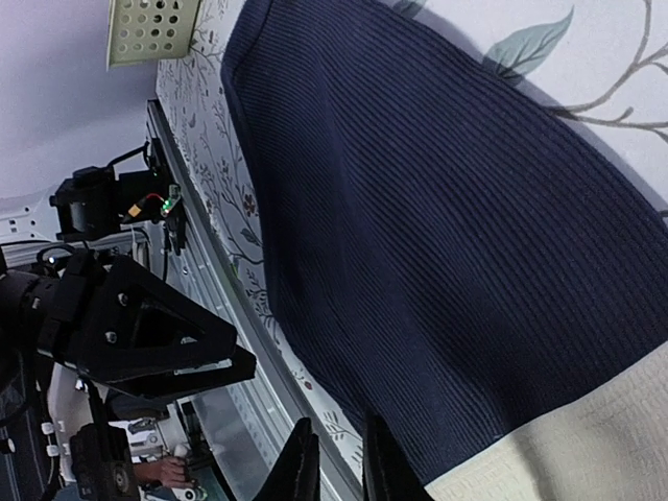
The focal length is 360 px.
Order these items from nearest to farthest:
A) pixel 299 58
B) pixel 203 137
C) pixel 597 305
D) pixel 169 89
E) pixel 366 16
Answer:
pixel 597 305 → pixel 366 16 → pixel 299 58 → pixel 203 137 → pixel 169 89

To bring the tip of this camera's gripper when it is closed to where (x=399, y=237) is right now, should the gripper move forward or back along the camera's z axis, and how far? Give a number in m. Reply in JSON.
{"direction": "forward", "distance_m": 0.019}

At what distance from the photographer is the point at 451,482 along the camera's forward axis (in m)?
0.110

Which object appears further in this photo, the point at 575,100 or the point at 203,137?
the point at 203,137

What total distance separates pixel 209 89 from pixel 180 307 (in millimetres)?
192

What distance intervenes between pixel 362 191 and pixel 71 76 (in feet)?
1.942

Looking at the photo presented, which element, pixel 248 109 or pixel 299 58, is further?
pixel 248 109

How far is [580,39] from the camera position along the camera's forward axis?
0.205 feet

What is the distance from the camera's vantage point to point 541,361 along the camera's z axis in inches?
3.12

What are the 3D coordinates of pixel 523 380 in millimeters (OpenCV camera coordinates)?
(52, 37, 85)

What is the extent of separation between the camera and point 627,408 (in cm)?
6.2

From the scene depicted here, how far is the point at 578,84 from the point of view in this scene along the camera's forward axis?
2.63 inches

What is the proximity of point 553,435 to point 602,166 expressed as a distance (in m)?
0.074

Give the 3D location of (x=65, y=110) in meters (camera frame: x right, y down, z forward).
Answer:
(-0.462, -0.236, 0.454)

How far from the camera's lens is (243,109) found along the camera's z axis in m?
0.168

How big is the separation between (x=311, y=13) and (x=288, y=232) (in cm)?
10.2

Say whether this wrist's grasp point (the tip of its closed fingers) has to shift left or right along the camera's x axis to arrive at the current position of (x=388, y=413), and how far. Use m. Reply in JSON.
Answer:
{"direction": "right", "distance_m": 0.021}

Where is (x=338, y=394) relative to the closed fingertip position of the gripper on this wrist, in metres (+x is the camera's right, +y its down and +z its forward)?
(0.000, 0.015, 0.062)

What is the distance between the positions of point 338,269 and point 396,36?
0.094 metres

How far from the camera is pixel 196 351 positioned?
0.508 feet

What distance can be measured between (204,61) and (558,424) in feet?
1.114

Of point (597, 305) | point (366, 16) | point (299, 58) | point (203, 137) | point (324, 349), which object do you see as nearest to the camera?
point (597, 305)

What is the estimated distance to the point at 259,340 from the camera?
279 millimetres

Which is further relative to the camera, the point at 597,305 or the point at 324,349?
the point at 324,349

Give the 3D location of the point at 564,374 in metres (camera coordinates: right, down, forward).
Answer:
(0.058, 0.032, 0.074)

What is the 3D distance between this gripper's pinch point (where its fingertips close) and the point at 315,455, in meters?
0.021

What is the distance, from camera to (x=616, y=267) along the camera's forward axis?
6.3 cm
